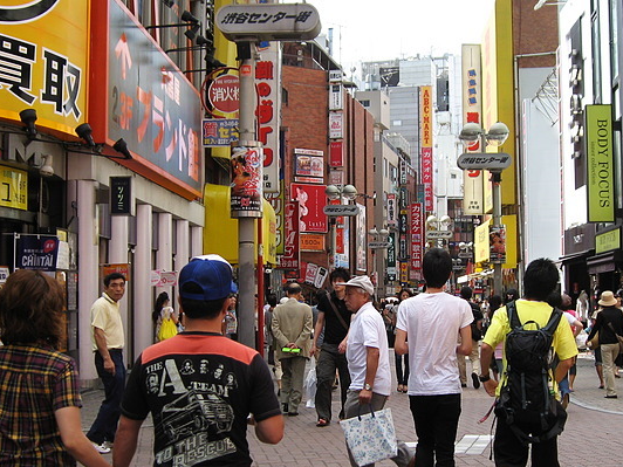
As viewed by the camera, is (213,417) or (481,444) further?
(481,444)

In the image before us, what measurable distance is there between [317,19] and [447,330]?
7.74 meters

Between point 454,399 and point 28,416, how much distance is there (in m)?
3.58

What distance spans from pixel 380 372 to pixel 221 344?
439 cm

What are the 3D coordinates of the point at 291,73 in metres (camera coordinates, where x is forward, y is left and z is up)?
(73.54, 1.49, 11.76)

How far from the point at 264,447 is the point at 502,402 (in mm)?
4751

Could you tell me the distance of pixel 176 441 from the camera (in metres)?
3.75

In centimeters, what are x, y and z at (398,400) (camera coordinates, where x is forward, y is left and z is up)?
(1581, -139, -267)

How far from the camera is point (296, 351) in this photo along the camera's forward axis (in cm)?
1326

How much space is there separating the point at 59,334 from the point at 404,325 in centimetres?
347

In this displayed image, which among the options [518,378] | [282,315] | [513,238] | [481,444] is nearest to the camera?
[518,378]

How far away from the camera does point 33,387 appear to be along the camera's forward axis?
382cm

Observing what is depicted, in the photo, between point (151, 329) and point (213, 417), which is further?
point (151, 329)

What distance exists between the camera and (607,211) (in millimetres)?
24549

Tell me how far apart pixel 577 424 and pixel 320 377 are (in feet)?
11.0

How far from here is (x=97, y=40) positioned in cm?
1715

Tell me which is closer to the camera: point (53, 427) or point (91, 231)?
point (53, 427)

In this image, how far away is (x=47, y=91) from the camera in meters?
15.5

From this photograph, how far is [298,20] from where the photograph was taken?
1373 cm

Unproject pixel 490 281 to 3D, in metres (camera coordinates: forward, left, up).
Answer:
(59.28, -10.70, -2.87)

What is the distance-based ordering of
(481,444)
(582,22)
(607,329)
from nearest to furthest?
(481,444) < (607,329) < (582,22)

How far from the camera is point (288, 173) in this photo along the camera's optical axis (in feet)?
219

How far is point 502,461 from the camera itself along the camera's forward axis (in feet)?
21.4
